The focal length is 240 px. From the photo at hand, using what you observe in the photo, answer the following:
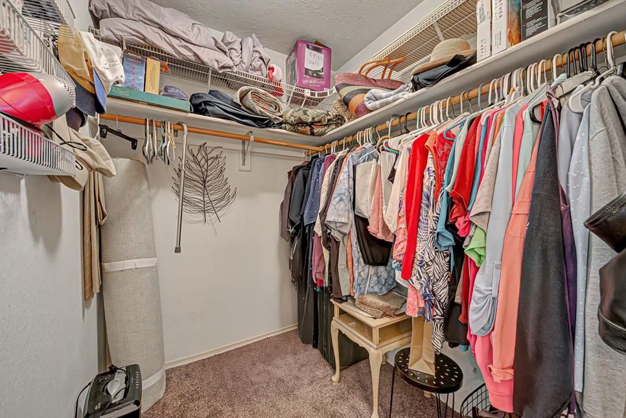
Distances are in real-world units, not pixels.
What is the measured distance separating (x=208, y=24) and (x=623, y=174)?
7.66 ft

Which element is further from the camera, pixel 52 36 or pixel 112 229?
pixel 112 229

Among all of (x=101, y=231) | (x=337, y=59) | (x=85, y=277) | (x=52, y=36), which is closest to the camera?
(x=52, y=36)

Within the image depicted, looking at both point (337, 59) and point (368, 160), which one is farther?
point (337, 59)

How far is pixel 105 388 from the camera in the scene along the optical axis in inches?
35.5

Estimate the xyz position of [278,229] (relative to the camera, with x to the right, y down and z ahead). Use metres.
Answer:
(-0.31, 0.19, 2.16)

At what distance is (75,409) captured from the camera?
0.84m

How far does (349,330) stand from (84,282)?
1.37 meters

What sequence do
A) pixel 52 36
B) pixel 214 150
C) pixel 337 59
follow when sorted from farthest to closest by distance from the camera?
pixel 337 59 → pixel 214 150 → pixel 52 36

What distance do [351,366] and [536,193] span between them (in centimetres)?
164

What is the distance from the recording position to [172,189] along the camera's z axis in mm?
1725

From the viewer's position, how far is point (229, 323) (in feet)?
6.41

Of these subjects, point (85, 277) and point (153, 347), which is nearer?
point (85, 277)

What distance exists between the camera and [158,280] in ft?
5.14

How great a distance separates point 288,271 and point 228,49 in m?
1.81

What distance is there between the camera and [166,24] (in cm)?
146

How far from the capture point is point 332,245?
1449 millimetres

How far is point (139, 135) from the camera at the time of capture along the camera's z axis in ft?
5.15

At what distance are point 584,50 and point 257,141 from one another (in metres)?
1.66

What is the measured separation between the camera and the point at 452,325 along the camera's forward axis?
86cm

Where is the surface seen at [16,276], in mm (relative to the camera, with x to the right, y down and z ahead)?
(-685, 155, 548)

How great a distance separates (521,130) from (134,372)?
5.49 ft

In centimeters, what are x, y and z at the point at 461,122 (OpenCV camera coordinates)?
(58, -34, 95)
